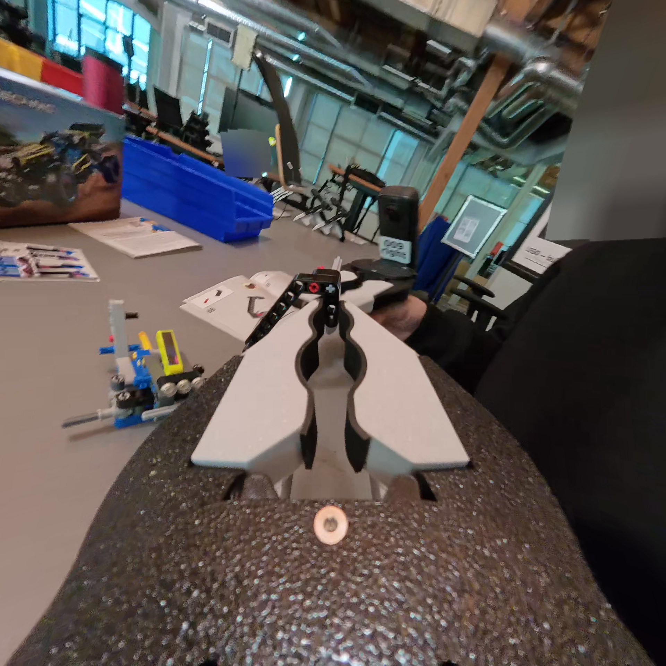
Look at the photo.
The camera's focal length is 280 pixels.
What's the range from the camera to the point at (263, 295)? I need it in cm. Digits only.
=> 38.5
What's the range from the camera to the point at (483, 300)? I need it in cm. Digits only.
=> 108.8
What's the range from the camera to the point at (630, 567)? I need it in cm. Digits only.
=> 14.9
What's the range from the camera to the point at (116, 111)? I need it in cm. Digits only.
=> 54.0
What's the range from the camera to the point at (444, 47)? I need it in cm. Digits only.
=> 300.3
